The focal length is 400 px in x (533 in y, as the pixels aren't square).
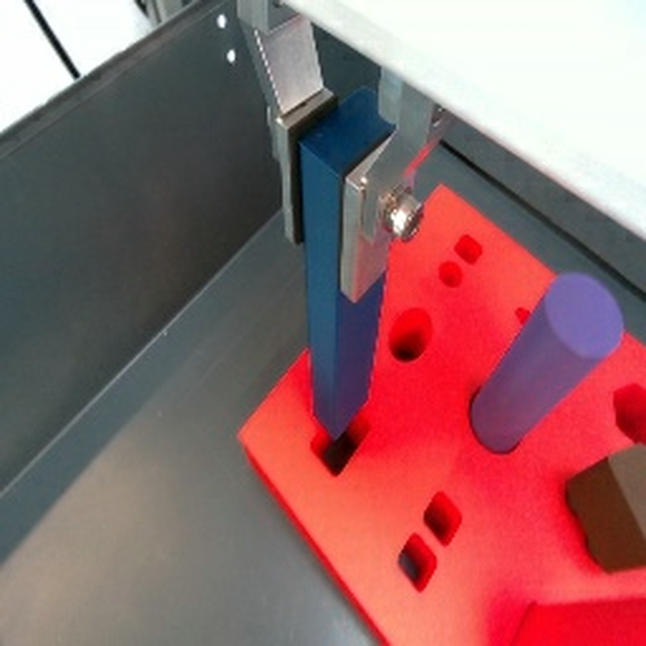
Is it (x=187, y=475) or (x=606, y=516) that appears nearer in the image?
(x=606, y=516)

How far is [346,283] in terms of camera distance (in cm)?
14.4

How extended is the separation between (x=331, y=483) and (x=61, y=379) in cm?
21.0

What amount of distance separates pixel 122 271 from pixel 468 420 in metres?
0.261

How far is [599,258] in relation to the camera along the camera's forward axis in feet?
1.193

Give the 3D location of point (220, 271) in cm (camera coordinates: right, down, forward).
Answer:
(-8.7, -3.6, 36.3)

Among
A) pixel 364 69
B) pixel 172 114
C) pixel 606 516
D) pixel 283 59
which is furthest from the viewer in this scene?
pixel 364 69

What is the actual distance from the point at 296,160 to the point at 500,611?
20.9 cm

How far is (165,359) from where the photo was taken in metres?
0.328

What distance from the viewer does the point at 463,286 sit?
295 mm

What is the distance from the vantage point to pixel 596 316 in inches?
6.63

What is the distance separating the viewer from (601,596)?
0.708 feet

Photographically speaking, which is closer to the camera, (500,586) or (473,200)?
(500,586)

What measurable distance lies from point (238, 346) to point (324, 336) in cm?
16.7

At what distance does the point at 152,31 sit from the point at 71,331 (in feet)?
0.551

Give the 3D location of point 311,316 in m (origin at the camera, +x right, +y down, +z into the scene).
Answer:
(-0.002, -0.002, 0.183)

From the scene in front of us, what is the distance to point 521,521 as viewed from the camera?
0.231 metres

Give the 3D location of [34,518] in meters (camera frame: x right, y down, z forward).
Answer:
(-0.202, 0.105, 0.280)

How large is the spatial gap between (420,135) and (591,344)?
0.385 ft

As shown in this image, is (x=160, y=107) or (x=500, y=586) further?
(x=160, y=107)

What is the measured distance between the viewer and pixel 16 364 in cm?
26.5

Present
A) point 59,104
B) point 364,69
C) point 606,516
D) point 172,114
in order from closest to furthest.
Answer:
point 606,516
point 59,104
point 172,114
point 364,69

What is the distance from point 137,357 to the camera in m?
0.330
